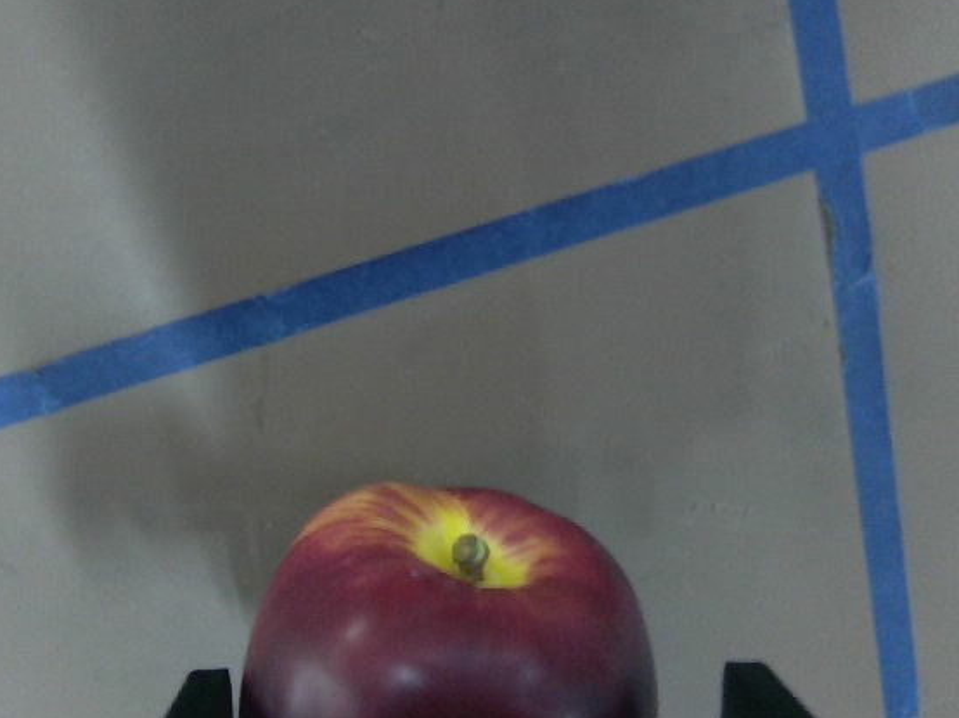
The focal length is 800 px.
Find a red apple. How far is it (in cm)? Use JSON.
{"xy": [449, 653], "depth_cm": 12.3}
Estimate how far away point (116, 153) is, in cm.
14.6
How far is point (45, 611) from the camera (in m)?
0.17
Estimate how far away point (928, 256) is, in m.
0.17
